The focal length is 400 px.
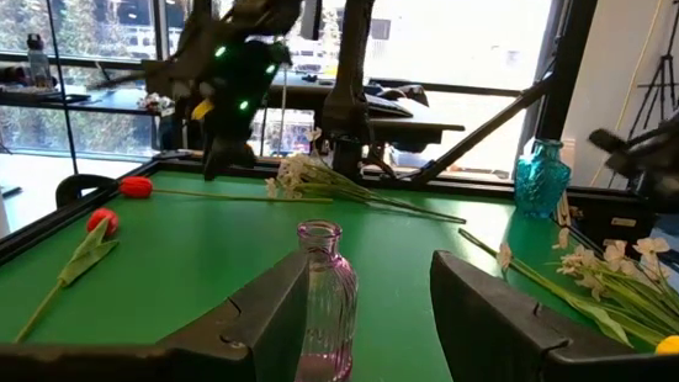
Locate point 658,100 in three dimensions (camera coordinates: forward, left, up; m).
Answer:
(3.243, -2.595, 0.737)

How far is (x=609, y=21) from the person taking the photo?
304.7 cm

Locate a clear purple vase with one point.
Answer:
(322,311)

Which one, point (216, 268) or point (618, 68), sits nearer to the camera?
point (216, 268)

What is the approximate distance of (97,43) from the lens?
2951 millimetres

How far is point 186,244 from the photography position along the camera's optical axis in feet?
1.633

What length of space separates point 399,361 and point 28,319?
0.325m

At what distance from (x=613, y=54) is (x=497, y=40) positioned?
0.981 metres

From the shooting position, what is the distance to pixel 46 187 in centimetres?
265.5

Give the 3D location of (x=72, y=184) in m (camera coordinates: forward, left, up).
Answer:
(0.594, 0.404, 0.010)

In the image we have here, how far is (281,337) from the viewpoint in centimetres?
7.4

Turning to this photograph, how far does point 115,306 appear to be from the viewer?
370 mm

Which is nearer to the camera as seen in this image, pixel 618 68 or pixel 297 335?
pixel 297 335

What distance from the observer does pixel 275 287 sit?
8.0 cm

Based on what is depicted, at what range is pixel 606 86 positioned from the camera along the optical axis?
3.174 m

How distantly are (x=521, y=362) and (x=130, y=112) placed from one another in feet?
6.772

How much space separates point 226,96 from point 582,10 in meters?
0.592

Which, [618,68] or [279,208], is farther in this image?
[618,68]
